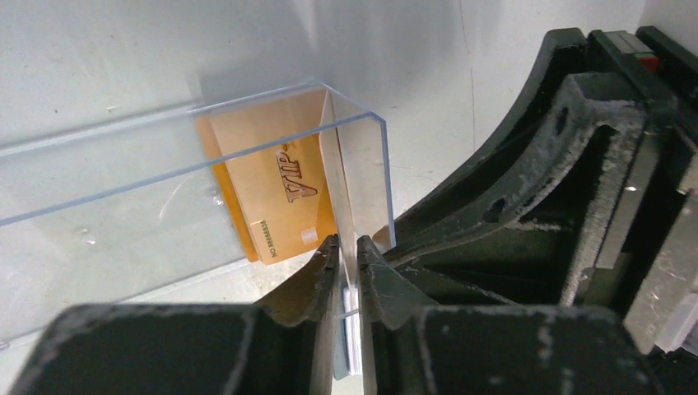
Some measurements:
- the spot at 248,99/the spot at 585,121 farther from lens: spot at 248,99
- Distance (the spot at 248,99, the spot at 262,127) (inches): 0.6
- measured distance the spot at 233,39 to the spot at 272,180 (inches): 2.6
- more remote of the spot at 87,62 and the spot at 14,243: spot at 14,243
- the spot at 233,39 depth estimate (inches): 5.8
